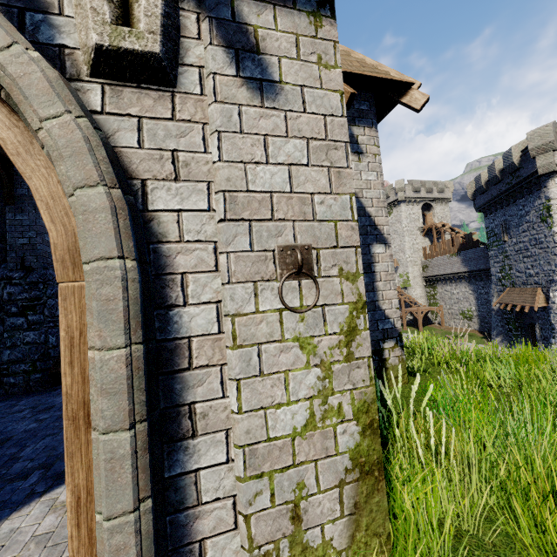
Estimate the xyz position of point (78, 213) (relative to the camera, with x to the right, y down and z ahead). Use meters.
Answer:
(-0.94, -0.31, 1.30)

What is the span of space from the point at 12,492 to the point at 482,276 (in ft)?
133

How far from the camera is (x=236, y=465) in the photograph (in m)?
1.60

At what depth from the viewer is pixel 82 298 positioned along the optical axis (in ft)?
4.94

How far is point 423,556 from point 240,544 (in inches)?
53.7

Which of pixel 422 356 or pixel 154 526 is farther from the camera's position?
pixel 422 356

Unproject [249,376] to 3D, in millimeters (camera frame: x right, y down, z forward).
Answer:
(-168, 577, 1633)

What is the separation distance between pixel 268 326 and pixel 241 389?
1.28ft

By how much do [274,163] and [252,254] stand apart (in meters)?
0.61

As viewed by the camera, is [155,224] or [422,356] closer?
[155,224]

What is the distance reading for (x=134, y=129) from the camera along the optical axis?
1606mm

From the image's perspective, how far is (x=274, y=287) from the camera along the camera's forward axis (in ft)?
5.64

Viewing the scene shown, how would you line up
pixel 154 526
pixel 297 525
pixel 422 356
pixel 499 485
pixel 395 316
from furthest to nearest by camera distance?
pixel 422 356, pixel 395 316, pixel 499 485, pixel 297 525, pixel 154 526

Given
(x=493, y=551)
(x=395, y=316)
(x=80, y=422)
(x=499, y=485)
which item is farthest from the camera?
(x=395, y=316)

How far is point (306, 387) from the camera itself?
1.73m

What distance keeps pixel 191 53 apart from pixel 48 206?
1.25 m

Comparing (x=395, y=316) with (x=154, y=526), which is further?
(x=395, y=316)

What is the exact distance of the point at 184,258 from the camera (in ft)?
5.34

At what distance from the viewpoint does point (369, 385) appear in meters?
1.85

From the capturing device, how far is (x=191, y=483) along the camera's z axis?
1.54 meters

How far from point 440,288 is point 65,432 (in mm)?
47126

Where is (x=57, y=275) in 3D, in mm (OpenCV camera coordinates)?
(-1182, -14, 1489)

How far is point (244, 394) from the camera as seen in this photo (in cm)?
162
